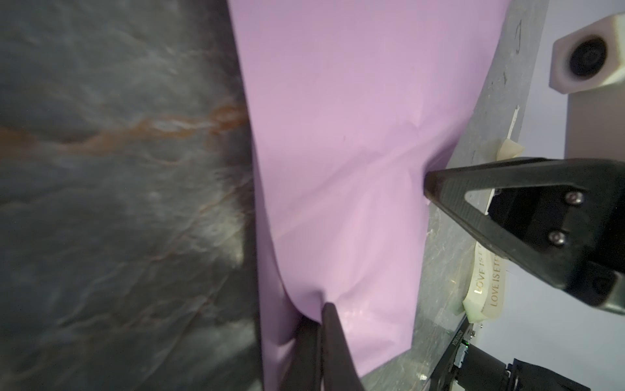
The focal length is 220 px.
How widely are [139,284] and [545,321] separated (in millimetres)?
802

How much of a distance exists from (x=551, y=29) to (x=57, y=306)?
2.465ft

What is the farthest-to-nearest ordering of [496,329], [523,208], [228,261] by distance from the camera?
[496,329], [523,208], [228,261]

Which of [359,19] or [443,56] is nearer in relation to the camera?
[359,19]

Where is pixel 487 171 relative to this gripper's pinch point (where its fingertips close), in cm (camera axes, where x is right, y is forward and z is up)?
(9.3, 2.5, 6.1)

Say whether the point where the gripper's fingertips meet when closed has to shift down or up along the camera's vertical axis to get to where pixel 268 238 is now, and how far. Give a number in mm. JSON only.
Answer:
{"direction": "up", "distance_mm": 36}

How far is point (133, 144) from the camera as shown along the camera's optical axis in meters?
0.05

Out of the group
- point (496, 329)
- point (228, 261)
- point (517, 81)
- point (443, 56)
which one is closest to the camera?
point (228, 261)

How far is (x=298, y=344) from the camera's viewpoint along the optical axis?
7.2 cm

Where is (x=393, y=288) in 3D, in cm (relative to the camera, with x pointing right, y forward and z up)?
(4.6, 13.1, -5.4)

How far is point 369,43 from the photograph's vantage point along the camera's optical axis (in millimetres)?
68

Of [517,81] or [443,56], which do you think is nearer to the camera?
[443,56]

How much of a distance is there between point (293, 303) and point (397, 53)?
93 mm

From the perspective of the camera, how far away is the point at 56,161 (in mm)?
41

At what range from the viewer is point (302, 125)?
0.06 m

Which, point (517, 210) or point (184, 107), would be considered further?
point (517, 210)

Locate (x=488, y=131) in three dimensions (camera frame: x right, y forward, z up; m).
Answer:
(0.202, 0.259, 0.067)

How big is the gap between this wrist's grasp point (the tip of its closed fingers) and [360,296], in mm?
28

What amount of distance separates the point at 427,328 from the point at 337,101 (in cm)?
25.5

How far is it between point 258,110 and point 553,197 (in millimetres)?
160

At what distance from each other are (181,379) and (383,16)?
119 mm

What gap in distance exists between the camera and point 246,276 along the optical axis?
0.07 m

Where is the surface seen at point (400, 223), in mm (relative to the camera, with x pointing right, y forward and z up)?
(48, 125, -17)

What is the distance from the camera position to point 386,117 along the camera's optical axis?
0.271 feet

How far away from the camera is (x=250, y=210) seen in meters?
0.07

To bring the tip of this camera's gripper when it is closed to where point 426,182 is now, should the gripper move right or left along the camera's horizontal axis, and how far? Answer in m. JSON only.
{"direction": "right", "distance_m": 0.067}

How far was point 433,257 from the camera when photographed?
19.7cm
